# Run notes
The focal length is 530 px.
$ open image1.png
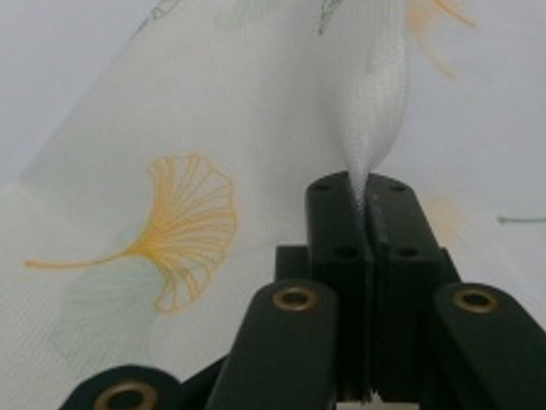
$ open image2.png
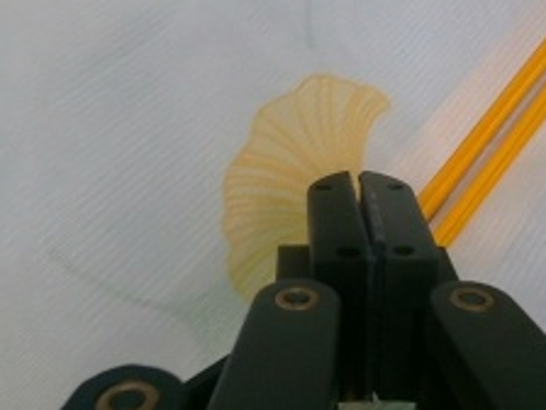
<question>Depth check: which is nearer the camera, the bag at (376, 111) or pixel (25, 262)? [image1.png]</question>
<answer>bag at (376, 111)</answer>
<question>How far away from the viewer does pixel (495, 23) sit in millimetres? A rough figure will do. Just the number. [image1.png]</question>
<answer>239</answer>
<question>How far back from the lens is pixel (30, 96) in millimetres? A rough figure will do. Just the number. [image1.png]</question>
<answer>232</answer>
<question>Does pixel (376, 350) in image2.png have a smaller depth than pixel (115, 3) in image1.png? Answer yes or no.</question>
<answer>Yes</answer>
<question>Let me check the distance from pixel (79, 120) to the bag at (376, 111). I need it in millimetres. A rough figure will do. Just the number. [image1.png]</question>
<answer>145</answer>
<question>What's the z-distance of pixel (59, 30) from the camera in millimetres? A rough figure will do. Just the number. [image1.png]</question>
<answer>252</answer>
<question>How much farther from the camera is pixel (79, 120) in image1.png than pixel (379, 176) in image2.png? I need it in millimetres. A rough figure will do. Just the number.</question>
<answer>125</answer>
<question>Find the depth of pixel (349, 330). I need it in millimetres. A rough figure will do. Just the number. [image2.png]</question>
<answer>75</answer>
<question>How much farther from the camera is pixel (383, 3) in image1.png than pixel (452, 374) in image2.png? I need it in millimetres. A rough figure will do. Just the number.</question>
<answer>73</answer>
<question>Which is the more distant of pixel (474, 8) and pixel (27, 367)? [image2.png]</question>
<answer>pixel (474, 8)</answer>
